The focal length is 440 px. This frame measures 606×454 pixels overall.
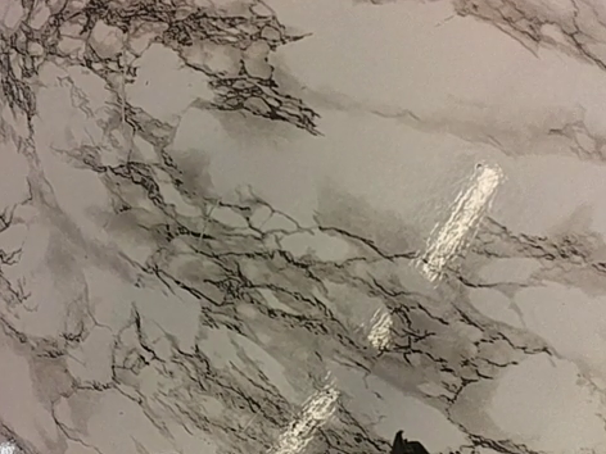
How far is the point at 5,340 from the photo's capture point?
0.247 m

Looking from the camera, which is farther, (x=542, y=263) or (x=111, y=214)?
(x=111, y=214)

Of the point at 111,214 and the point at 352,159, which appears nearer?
the point at 352,159

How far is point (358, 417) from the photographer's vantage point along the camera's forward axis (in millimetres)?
190

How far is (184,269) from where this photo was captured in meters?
0.220

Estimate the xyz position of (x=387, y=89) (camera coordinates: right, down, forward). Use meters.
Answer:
(0.042, -0.068, 0.208)

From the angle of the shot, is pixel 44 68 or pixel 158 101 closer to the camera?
pixel 158 101

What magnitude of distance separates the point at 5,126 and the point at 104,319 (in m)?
0.177

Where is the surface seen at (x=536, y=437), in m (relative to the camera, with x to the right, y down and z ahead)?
(0.109, 0.094, 0.169)

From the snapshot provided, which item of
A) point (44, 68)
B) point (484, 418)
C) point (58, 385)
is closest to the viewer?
point (484, 418)

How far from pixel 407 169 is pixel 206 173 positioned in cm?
10.1

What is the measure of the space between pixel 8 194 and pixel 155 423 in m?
0.190

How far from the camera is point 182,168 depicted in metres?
0.228

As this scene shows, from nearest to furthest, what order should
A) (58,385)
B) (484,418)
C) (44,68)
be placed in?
(484,418)
(58,385)
(44,68)

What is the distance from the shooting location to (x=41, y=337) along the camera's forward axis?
0.239 meters

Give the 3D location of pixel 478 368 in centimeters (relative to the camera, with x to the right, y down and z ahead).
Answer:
(7.9, 6.2, 18.1)

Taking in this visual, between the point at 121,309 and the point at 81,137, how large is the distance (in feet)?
0.369

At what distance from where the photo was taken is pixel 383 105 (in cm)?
20.7

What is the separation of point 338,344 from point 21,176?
0.780 ft

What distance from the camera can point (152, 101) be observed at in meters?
0.240

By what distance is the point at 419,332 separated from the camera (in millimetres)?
189

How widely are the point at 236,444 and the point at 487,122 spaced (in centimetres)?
19.8

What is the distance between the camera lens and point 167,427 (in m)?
0.211
